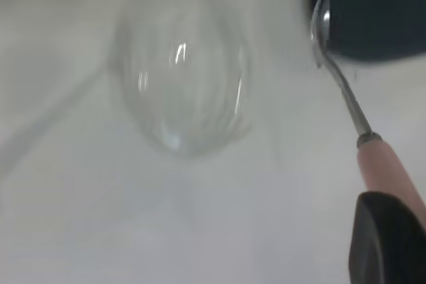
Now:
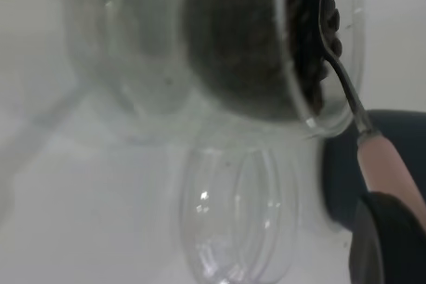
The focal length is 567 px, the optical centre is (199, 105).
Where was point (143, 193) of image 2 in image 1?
[71, 87]
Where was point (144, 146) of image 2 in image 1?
[61, 42]
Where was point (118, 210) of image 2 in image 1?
[44, 108]
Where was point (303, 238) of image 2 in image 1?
[290, 87]
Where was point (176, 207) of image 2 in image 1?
[117, 91]
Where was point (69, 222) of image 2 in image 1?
out of view
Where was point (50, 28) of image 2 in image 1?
out of view
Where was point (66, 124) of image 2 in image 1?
out of view
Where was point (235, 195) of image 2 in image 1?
[190, 65]
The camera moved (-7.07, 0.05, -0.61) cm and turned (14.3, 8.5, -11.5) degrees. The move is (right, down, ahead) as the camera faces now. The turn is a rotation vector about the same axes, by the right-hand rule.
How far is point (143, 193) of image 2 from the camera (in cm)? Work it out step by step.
Match in image 1: (71, 87)
Lens distortion: small
With the camera's turn undone = (71, 87) rotated by (-14.3, -8.5, 11.5) degrees = (-32, 196)
Disparity in x = -32 - 143 = -175 px
Pixels from centre = -32 - 199 = -231 px
Depth = (focal length · move right - pixels from centre · move ahead) / disparity = (567 · (-7.07) - (-231) · (-0.61)) / (-175) = (-4008.69 - 140.91) / (-175) = -4149.6 / (-175) = 23.7 cm
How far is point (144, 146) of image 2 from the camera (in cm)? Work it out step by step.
Match in image 1: (61, 42)
Lens distortion: small
With the camera's turn undone = (61, 42) rotated by (-14.3, -8.5, 11.5) degrees = (-30, 148)
Disparity in x = -30 - 144 = -174 px
Pixels from centre = -30 - 199 = -229 px
Depth = (focal length · move right - pixels from centre · move ahead) / disparity = (567 · (-7.07) - (-229) · (-0.61)) / (-174) = (-4008.69 - 139.69) / (-174) = -4148.38 / (-174) = 23.8 cm
